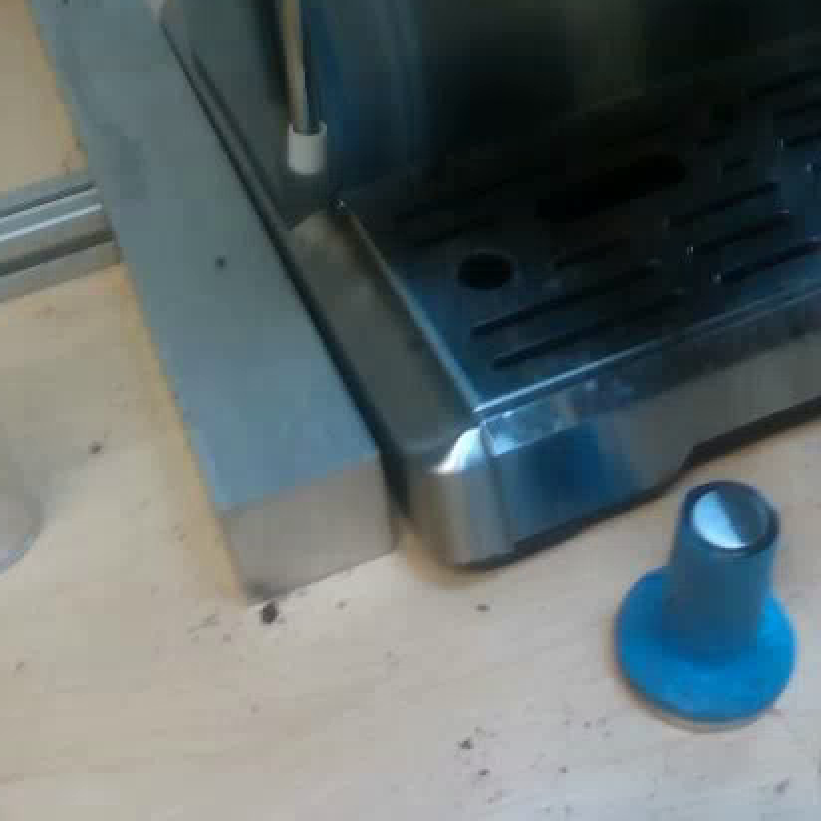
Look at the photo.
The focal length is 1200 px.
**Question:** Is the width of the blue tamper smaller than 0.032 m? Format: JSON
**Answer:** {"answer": false}

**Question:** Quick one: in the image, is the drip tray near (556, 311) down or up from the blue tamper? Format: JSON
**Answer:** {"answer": "up"}

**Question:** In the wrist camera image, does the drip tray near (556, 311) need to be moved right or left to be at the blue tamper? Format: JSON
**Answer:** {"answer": "right"}

